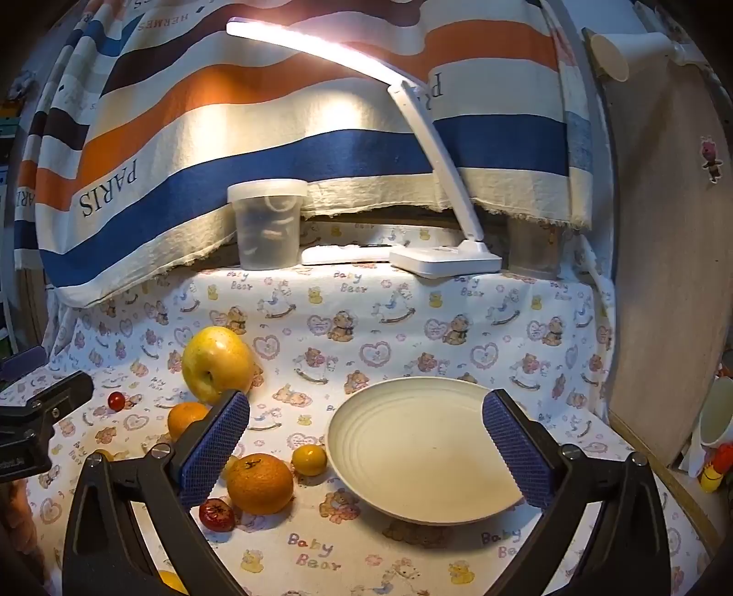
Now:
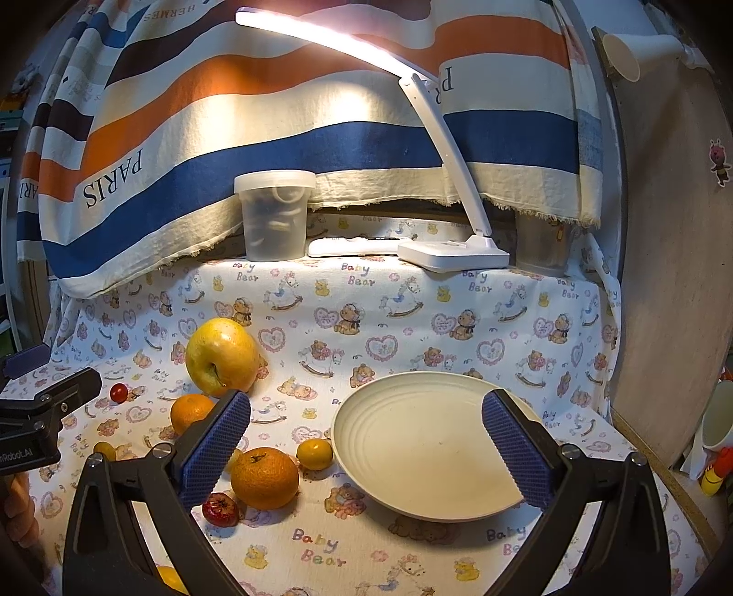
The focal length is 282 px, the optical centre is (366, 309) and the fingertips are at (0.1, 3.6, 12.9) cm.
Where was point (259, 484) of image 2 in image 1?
[254, 490]
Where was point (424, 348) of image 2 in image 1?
[418, 354]
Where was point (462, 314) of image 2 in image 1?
[455, 319]
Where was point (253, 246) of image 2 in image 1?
[247, 255]
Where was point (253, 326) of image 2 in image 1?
[248, 334]
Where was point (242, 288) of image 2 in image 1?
[236, 296]
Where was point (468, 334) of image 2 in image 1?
[461, 339]
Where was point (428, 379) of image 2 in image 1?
[422, 385]
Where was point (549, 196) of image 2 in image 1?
[539, 199]
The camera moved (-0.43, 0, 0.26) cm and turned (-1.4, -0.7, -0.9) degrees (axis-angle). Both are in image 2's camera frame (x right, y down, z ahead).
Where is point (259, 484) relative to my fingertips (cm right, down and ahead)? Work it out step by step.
Match in image 1: (254, 490)
Lens distortion: too large to triangulate
Depth ~ 14.8 cm
Right of the camera ~ -7.0 cm
Down from the camera ~ 11.4 cm
From the fingertips = (right, down, depth) - fingertips = (-7.0, 11.4, 14.8) - (0.1, 3.6, 12.9) = (-7.1, 7.8, 1.9) cm
Is that point where the fingertips would close? no
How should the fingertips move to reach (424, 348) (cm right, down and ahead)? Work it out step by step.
Match in image 1: (418, 354)
Lens distortion: small
Corrected for the turn = (418, 354) rotated by (1.4, 0.7, 0.9) degrees = (421, 348)
Disparity in x = 421 - 424 = -3 px, too small to triangulate
Depth ~ 31.7 cm
Right of the camera ~ 6.7 cm
Down from the camera ~ 4.5 cm
From the fingertips = (right, down, depth) - fingertips = (6.7, 4.5, 31.7) - (0.1, 3.6, 12.9) = (6.6, 0.9, 18.8) cm
Is that point where the fingertips would close? no
